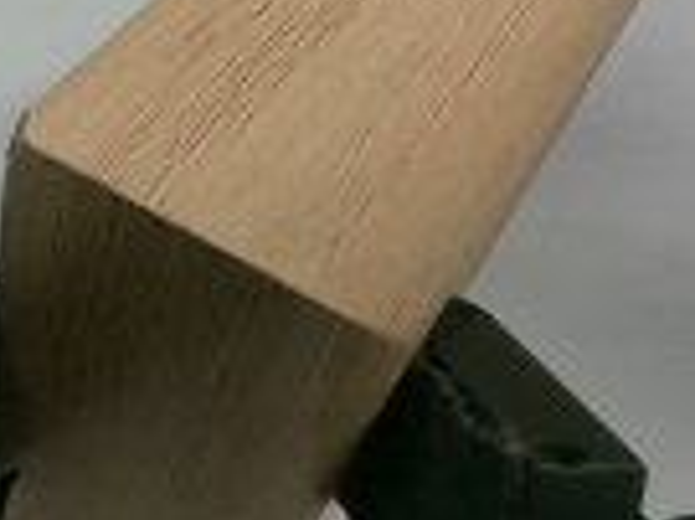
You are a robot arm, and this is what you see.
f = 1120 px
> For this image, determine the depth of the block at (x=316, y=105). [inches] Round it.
Somewhere near 3 in.
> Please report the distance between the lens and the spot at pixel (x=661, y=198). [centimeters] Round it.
I'd estimate 29 cm.
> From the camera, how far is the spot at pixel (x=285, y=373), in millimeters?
It's 80 mm away.
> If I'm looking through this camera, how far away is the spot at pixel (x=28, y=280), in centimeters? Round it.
Estimated at 8 cm.
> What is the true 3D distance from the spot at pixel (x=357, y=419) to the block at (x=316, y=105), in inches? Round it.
It's about 1 in.
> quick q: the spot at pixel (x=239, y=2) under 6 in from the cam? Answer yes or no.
Yes.
